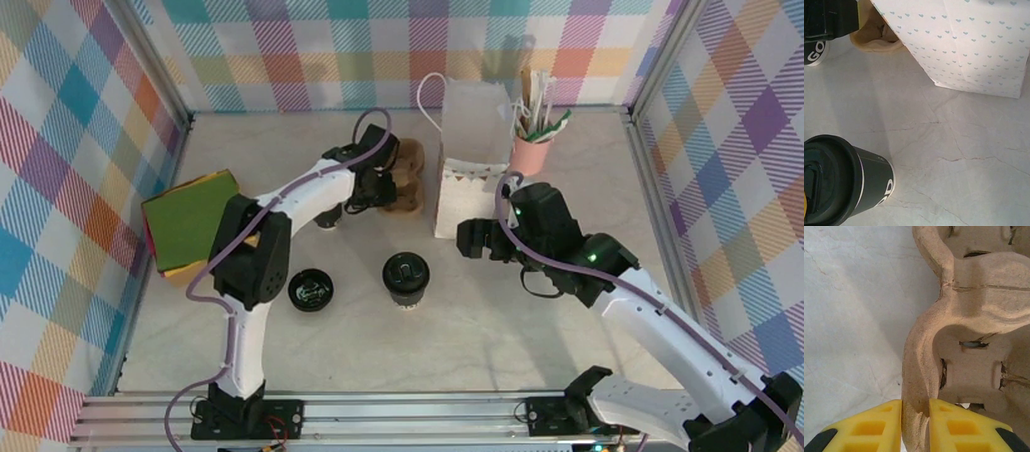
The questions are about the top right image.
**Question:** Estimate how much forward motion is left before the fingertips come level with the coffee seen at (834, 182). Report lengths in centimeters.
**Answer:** About 9.1cm, forward only.

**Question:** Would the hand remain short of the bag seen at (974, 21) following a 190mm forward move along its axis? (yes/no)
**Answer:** No

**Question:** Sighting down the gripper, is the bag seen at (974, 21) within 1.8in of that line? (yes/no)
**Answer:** No

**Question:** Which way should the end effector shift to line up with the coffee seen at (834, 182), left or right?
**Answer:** Easy: left.

